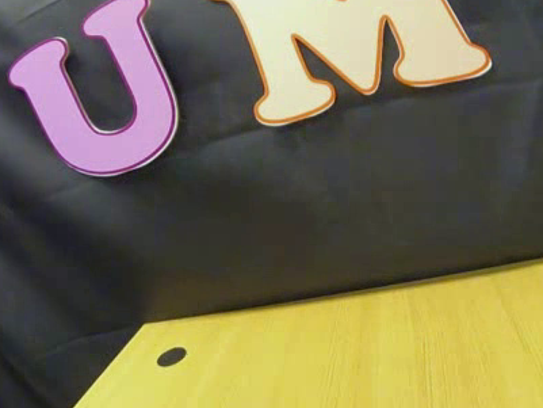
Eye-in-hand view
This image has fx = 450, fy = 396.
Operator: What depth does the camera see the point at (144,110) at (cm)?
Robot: About 64.9 centimeters
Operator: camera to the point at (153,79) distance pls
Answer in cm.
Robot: About 63.4 centimeters
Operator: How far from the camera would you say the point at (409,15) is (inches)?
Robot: About 22.8 inches
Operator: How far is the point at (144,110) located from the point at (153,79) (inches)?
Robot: About 2.3 inches
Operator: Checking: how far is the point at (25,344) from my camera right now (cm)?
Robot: About 81.9 centimeters
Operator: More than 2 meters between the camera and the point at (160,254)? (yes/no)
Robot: No
